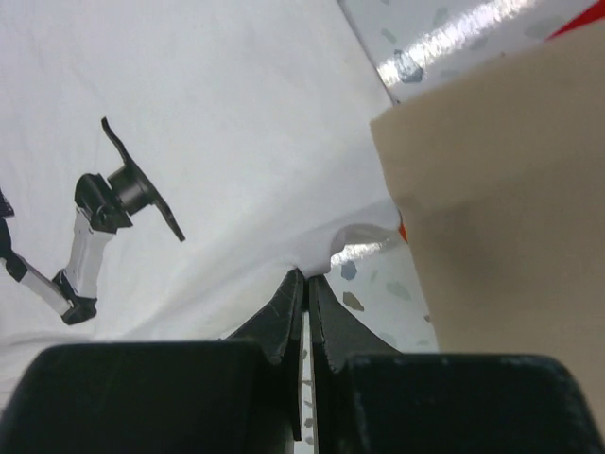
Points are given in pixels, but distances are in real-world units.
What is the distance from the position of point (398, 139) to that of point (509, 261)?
0.247 ft

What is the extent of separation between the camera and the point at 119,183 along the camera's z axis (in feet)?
1.052

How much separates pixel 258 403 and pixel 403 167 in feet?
0.483

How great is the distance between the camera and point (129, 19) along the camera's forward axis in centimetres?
26.1

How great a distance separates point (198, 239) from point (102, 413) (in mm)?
291

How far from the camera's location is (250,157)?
0.870ft

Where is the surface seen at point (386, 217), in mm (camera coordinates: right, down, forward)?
(50, -10, 243)

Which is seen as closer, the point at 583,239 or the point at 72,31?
the point at 583,239

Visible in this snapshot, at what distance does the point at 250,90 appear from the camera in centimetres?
24.8

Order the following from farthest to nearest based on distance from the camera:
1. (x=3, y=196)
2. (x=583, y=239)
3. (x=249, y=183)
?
(x=3, y=196) > (x=249, y=183) > (x=583, y=239)

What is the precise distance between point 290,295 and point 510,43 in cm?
17.6

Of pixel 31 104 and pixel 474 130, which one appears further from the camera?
pixel 31 104

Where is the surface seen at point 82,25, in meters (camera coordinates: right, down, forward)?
(-0.171, -0.156, 0.277)

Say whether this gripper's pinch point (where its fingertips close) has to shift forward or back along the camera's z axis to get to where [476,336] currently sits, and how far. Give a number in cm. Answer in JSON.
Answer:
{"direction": "forward", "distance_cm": 2.5}

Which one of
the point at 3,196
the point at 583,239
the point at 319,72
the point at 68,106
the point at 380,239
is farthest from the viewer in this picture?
the point at 3,196

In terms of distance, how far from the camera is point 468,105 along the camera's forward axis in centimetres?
16.1

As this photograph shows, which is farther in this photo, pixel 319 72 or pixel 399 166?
pixel 319 72

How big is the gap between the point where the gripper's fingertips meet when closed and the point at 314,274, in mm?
16

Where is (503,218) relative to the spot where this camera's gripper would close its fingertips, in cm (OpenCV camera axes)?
(8.8, -2.5, 1.7)

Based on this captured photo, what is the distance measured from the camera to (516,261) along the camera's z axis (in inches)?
6.58

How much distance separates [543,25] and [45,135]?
0.385 metres

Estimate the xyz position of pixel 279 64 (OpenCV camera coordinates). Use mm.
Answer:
(-20, -106, 235)

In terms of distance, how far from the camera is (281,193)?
10.50 inches

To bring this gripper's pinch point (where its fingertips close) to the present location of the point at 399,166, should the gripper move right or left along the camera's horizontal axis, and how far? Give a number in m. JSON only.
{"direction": "right", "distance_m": 0.043}

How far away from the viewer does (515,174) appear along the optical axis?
162 millimetres

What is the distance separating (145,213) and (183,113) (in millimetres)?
99

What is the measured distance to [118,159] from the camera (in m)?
0.311
